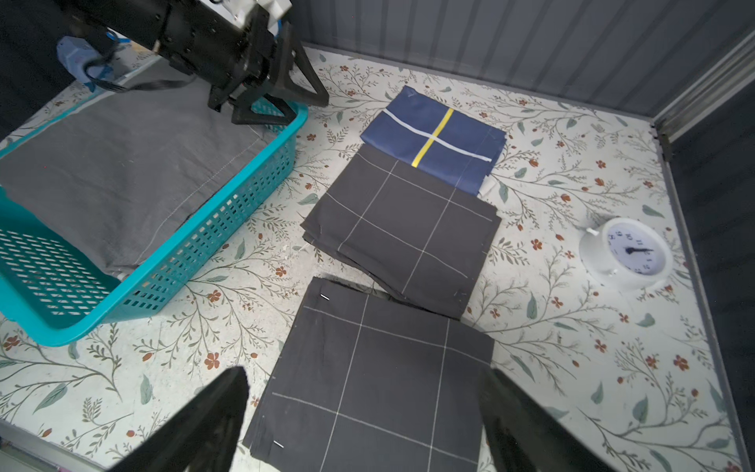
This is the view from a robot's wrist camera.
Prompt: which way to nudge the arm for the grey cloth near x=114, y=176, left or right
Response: left

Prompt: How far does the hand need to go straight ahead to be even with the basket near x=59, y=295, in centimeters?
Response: approximately 15.0 centimeters

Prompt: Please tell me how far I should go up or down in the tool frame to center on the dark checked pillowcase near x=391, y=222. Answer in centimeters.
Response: down by 6.9 centimeters

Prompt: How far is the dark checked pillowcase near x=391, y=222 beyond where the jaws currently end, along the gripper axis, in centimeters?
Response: approximately 28.0 centimeters

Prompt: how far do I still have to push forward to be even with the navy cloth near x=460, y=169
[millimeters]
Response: approximately 347 millimeters

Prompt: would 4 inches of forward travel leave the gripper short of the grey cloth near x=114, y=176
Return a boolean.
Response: true

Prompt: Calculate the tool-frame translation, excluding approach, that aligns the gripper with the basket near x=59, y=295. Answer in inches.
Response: left by 12.5 inches / down by 3.5 inches

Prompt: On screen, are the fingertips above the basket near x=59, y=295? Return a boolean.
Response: false

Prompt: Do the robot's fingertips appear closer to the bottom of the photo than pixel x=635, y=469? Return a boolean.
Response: false

